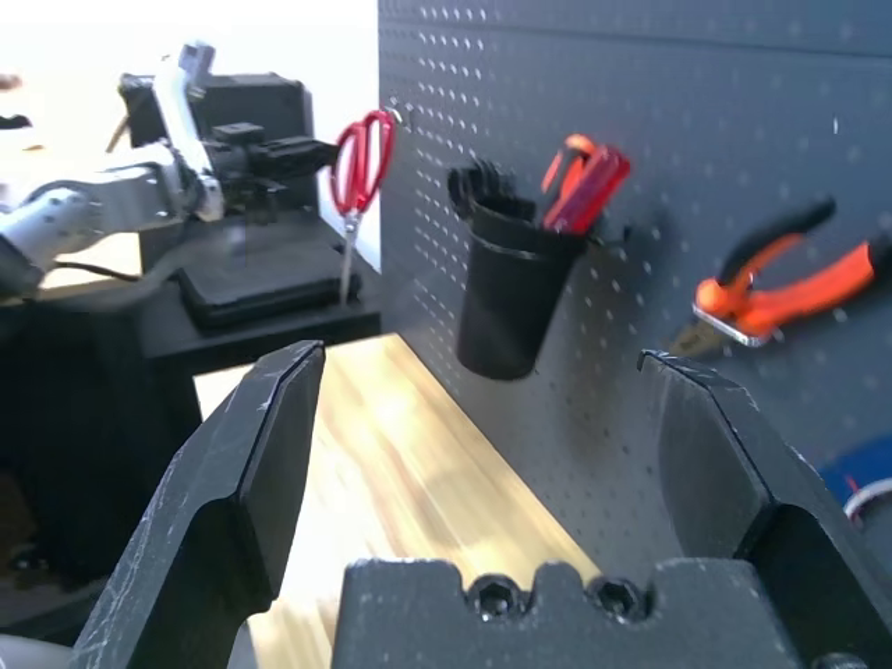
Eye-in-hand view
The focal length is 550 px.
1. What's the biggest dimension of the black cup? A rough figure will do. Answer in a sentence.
The estimated length of the black cup is 129 mm.
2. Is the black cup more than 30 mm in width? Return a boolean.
True
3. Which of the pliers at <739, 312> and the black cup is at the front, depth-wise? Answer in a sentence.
In this photo, of the pliers at <739, 312> and the black cup, the one closer to the camera is the pliers.
